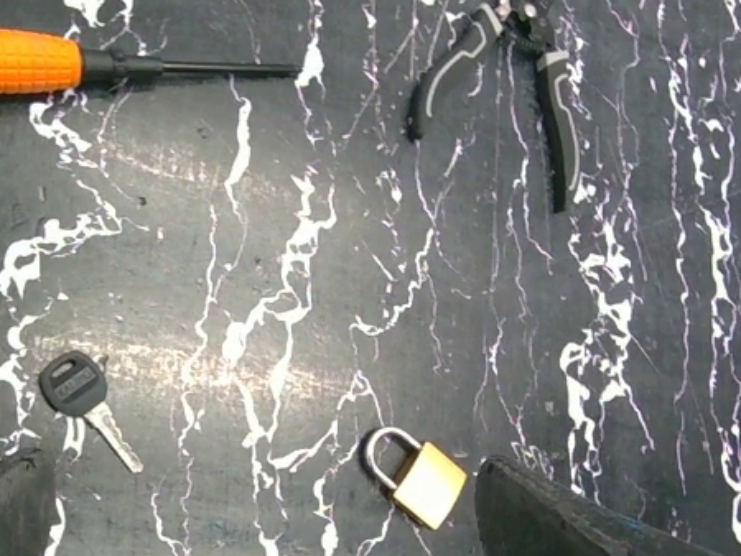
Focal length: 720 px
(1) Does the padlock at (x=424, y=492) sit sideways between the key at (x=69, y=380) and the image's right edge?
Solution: yes
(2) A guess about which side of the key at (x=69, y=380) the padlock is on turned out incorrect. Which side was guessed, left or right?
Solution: left
